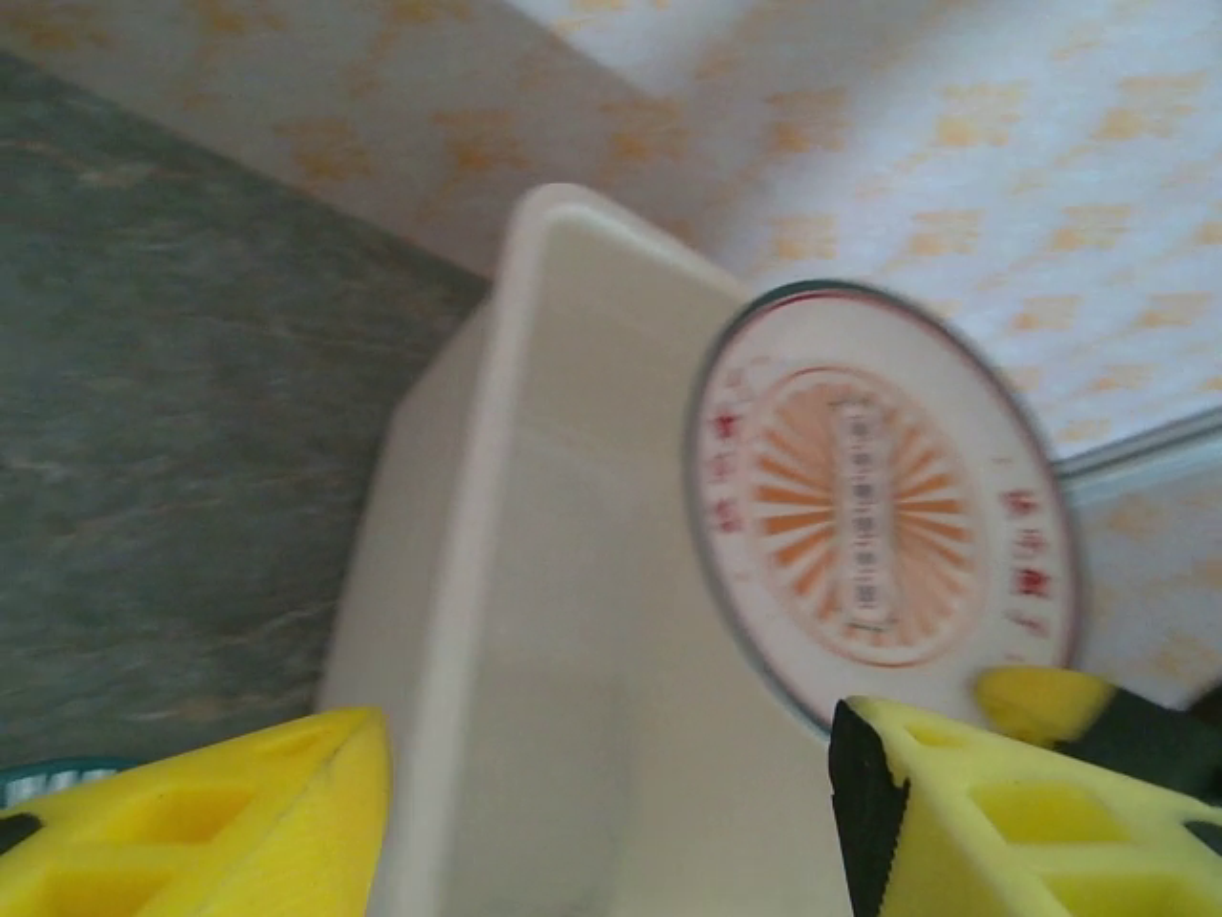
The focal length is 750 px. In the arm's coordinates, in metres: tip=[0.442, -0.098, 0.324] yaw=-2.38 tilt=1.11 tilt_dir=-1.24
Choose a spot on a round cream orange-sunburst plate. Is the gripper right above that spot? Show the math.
Round cream orange-sunburst plate: at (881, 520)
Spot straight below the gripper: (134, 824)
Error right in the picture ≈ 0.175 m
Error up in the picture ≈ 0.098 m
Picture right, in the arm's axes = (cos(yaw), sin(yaw)) = (cos(-2.38), sin(-2.38)) = (-0.724, -0.690)
Picture up, in the arm's axes = (-sin(yaw), cos(yaw)) = (0.690, -0.724)
Move = error right × picture right + error up × picture up = 0.175 × (-0.724, -0.690) + 0.098 × (0.690, -0.724) = (-0.059, -0.192) m
New position = tip + move = (0.442, -0.098) + (-0.059, -0.192) = (0.383, -0.290) m
Length of the move = √((-0.059)² + (-0.192)²) = 0.201 m
Lined up (within 0.02 m)? 0.201 ≥ 0.02, so no
